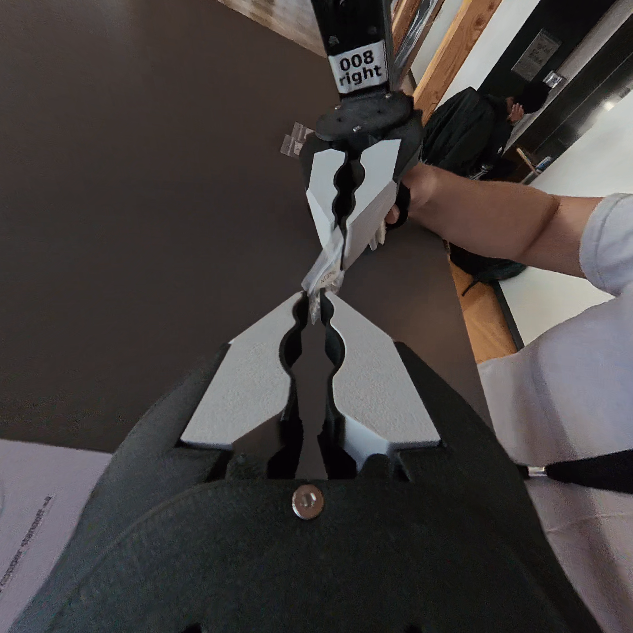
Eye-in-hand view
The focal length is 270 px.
Input: From the camera's point of view, is the surface at [364, 456] or the surface at [555, 28] farther away? Answer in a sentence.
Output: Comparing the surface at [364, 456] and the surface at [555, 28], the more distant object is the surface at [555, 28].
Input: how far between the surface at [512, 437] and the surface at [105, 153]
Answer in a sentence.
Output: Measured point to point, the surface at [512, 437] and the surface at [105, 153] are 42.9 cm apart.
Input: When you look at this picture and think about how far things are from the camera, which would you say is nearer, the surface at [602, 414] or the surface at [206, 84]? Answer in a sentence.
Output: The surface at [602, 414] and the surface at [206, 84] differ in depth, and the closer of them is the surface at [602, 414].
Input: The surface at [512, 437] is how far from the camera? Answer in a sentence.
Output: The camera's distance to the surface at [512, 437] comes out to 24.1 cm.
Input: From where the camera stands, is the surface at [542, 141] or the surface at [105, 153] closer? Answer in a sentence.
Output: From the camera's viewpoint, the closer of the surface at [542, 141] and the surface at [105, 153] is the surface at [105, 153].
